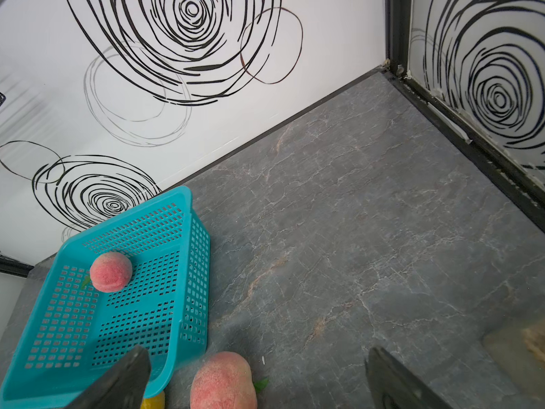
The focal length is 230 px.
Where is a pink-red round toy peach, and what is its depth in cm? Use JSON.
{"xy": [222, 387], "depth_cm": 25.1}
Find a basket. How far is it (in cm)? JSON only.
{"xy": [86, 326], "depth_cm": 46.0}
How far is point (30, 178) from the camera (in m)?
0.551
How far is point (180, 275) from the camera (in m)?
0.296
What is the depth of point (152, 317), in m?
0.419
